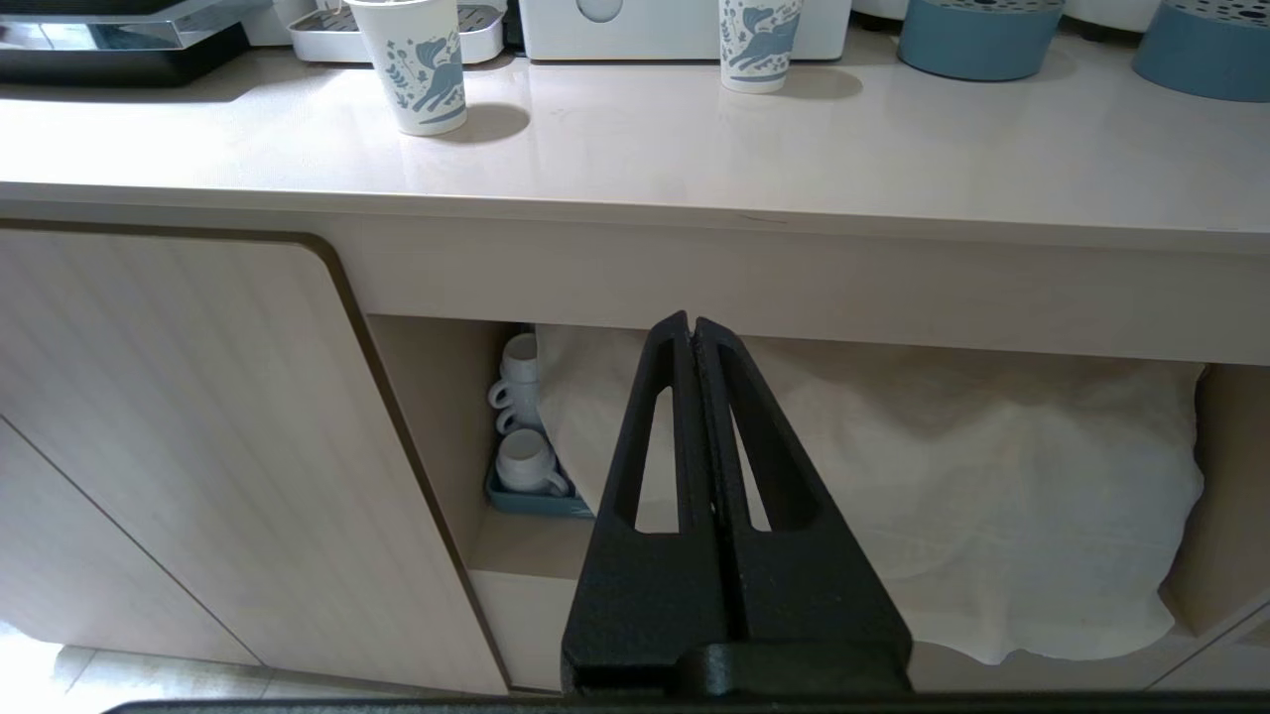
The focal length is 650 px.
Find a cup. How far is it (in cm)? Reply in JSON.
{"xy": [408, 28], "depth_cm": 42.2}
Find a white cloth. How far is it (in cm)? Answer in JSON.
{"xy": [1003, 459], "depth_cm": 65.9}
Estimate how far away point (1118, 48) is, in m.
0.598
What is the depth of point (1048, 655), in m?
0.710
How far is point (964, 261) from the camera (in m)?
0.402
